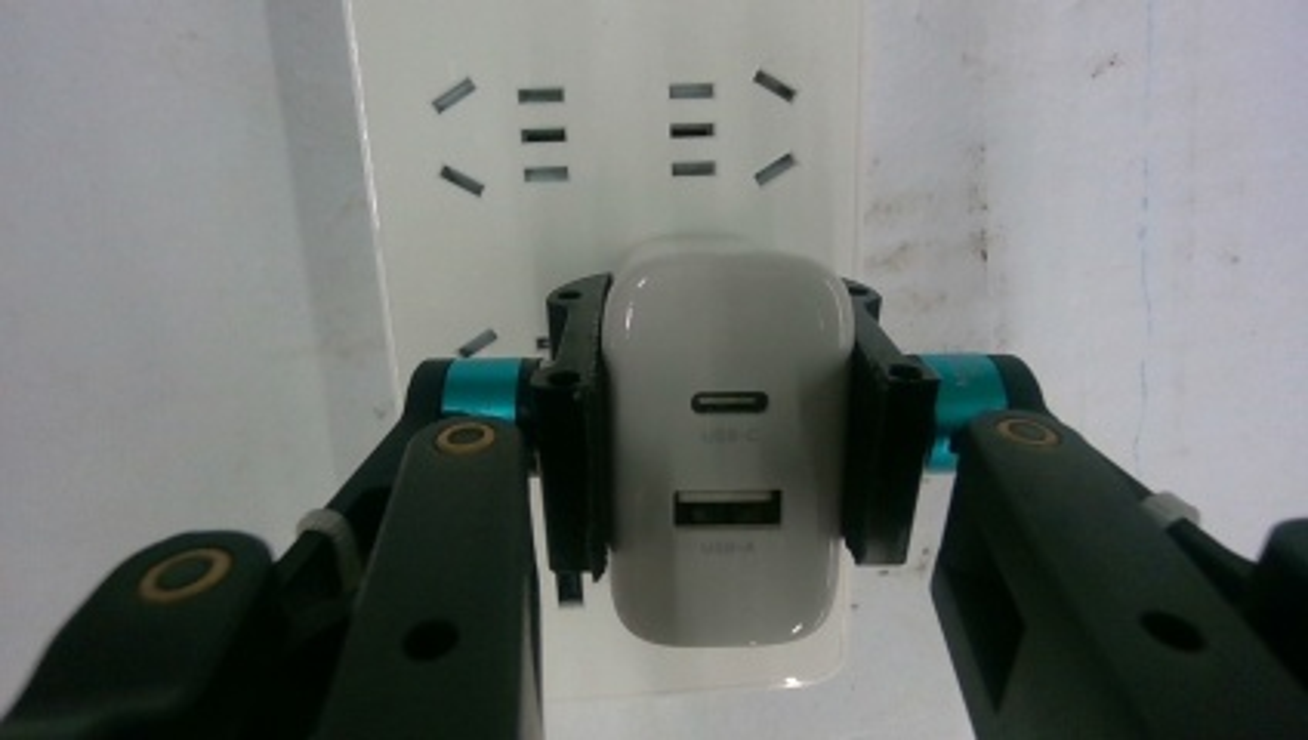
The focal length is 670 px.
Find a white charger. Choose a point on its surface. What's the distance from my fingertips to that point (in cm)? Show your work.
Where the fingertips would meet: pixel (706, 408), depth ≈ 11.2 cm
White charger: pixel (729, 319), depth ≈ 8.9 cm
Ahead = object depth - fingertip depth = 8.9 - 11.2 = -2.3 cm
Right of the fingertips ≈ 0.1 cm
Down from the fingertips ≈ -1.3 cm
Distance = √(ahead² + right² + down²) = √((-2.3)² + 0.1² + (-1.3)²) = 2.6 cm
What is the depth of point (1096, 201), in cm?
15.1
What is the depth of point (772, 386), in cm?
9.0
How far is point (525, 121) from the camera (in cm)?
11.2
